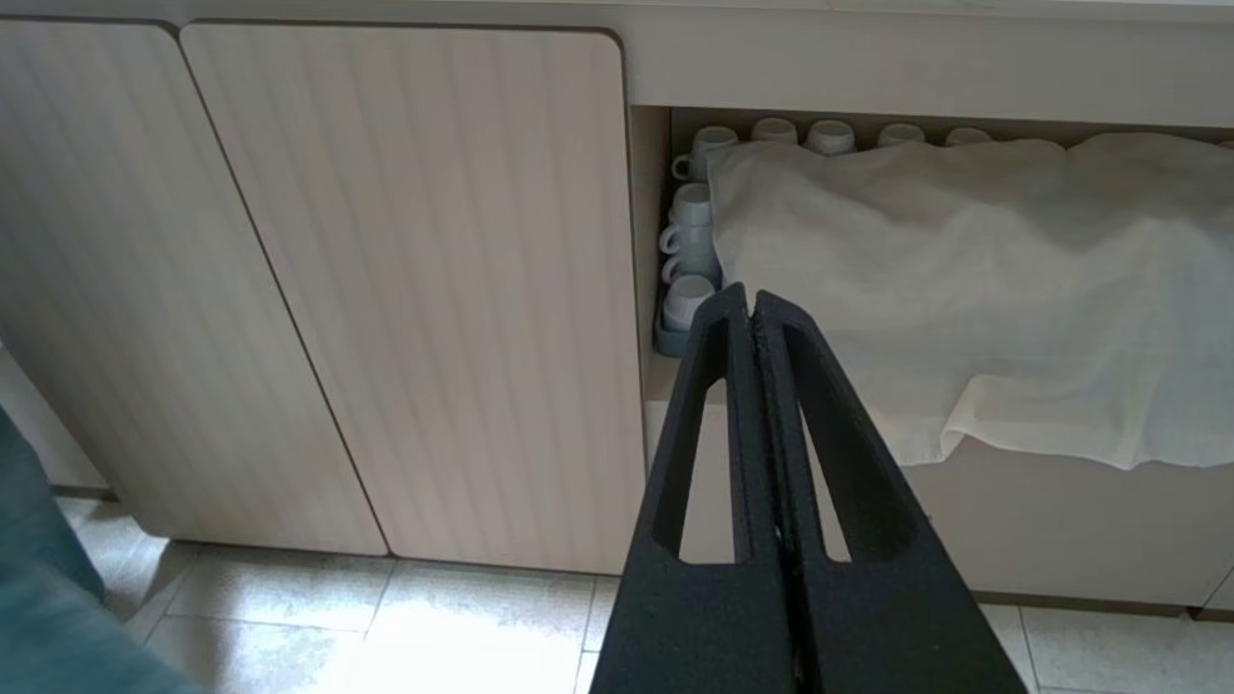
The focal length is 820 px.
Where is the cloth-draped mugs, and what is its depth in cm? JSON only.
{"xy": [1004, 290], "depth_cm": 95.1}
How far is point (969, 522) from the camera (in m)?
1.104
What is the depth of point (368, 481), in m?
1.139
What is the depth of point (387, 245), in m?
0.868
